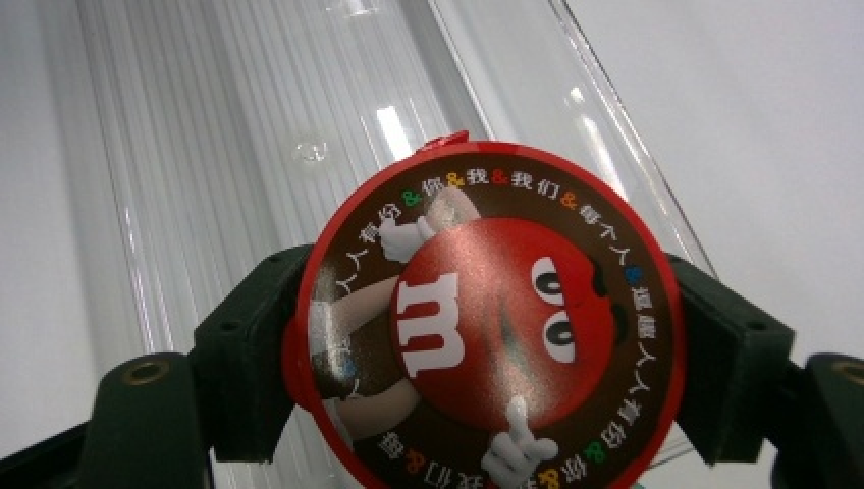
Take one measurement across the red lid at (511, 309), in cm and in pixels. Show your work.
Real size ≈ 6.1 cm
Opposite edges: (298, 309), (679, 309)
Apparent size = 679 - 298 = 381 px
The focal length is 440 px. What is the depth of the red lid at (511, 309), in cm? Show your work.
Distance from the camera = focal length · real size / apparent size = 440 · 6.1 / 381 = 7.0 cm
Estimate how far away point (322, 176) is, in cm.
18.1
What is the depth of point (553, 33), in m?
0.211
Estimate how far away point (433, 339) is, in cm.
6.9
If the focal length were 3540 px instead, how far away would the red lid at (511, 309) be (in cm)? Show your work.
Distance from the camera = focal length · real size / apparent size = 3540 · 6.1 / 381 = 56.7 cm
